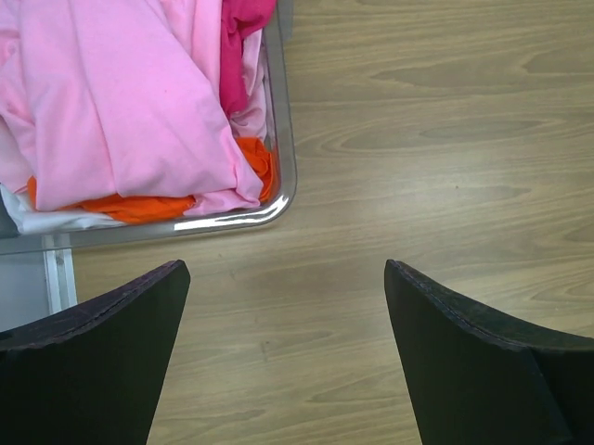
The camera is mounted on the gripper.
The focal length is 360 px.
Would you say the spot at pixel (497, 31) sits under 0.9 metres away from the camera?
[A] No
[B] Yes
[B]
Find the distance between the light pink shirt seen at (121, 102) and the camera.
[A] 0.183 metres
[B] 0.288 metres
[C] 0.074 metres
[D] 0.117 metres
[B]
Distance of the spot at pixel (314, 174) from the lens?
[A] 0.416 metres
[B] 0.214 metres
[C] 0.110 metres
[A]
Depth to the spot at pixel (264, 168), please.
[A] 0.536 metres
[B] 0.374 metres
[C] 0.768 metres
[B]
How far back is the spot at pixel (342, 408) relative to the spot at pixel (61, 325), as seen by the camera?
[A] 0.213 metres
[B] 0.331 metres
[B]
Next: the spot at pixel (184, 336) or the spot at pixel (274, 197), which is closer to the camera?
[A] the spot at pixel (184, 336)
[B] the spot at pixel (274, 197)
[B]
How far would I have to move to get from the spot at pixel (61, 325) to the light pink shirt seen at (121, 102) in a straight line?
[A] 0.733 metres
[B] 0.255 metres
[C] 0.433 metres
[B]
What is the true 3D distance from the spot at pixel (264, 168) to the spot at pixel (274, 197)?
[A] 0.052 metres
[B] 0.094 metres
[A]
